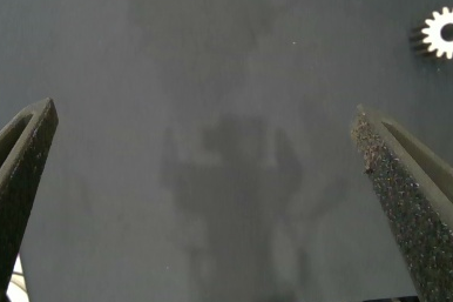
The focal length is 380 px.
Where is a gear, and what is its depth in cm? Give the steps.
Position in the image: (447, 33)
Edge pixels: (445, 55), (451, 10)
Span in the image = √((451 - 445)² + (55 - 10)²) = 45 px
Real span ≈ 3.8 cm
Distance from the camera = focal length · real span / span in the image = 380 · 3.8 / 45 = 32.1 cm
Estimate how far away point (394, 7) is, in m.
0.339
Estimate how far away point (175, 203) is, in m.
0.380
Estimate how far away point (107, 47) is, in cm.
37.9
